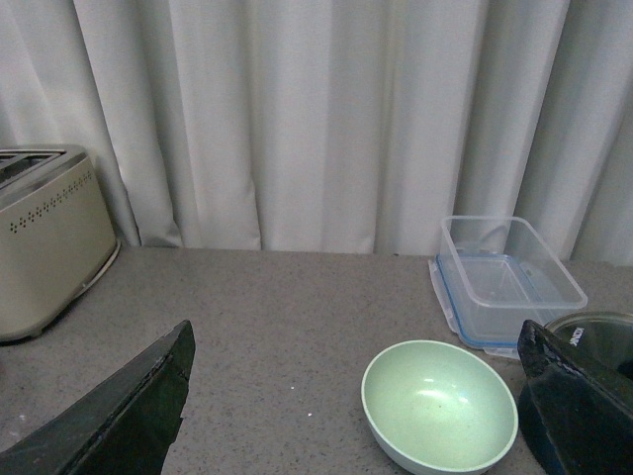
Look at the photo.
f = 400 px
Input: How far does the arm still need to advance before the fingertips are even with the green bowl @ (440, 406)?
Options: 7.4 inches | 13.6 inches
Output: 7.4 inches
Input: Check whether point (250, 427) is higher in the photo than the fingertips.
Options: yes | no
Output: no
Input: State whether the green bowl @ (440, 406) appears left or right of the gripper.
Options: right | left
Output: right
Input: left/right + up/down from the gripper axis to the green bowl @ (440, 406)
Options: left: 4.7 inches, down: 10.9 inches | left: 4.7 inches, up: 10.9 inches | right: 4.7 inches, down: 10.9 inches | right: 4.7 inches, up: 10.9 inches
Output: right: 4.7 inches, down: 10.9 inches
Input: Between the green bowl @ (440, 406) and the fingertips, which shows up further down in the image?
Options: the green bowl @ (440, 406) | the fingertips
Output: the green bowl @ (440, 406)
